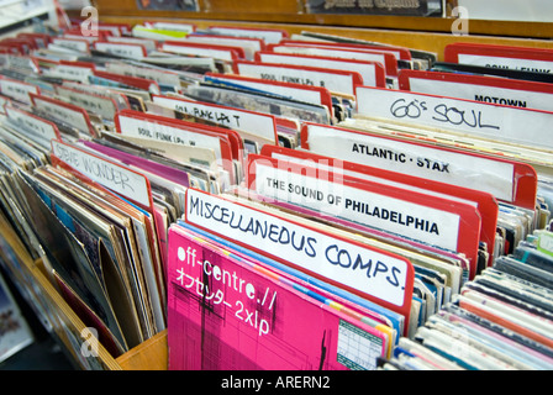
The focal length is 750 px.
Input: How far is the white divider card located at (425, 161) from me, looking through this camera?
a) 45.8 centimetres b) 94.0 centimetres c) 22.3 centimetres
Output: b
Input: If I'm looking through this camera, how far away is the handwritten divider label located at (305, 248)?
a) 84.8 centimetres b) 40.4 centimetres
Output: a
